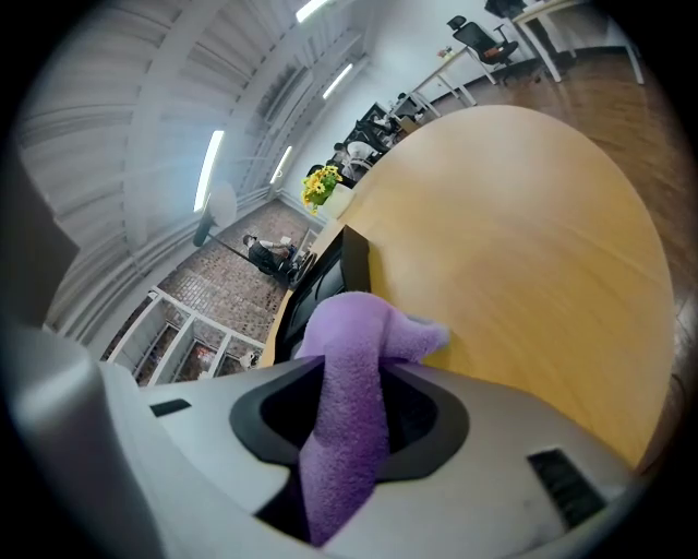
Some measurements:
does the cloth located at (349, 360) sit closer to the lens than the spot at (422, 164) does
Write 1 for yes and 0 for no. 1
Distance between the cloth located at (349, 360) and the spot at (265, 394) please
Tell me briefly. About 47mm apart.
Would you say the spot at (491, 244) is behind the spot at (238, 264), depth-wise, from the camera's view? Write 1 for yes and 0 for no. 0
Looking at this photo, is the spot at (360, 364) or the spot at (265, 394) farther from where the picture was taken? Tell me briefly. My answer is the spot at (360, 364).
From this vantage point, how far off is the spot at (244, 353)? Tell me briefly. The spot at (244, 353) sits about 1907mm away.
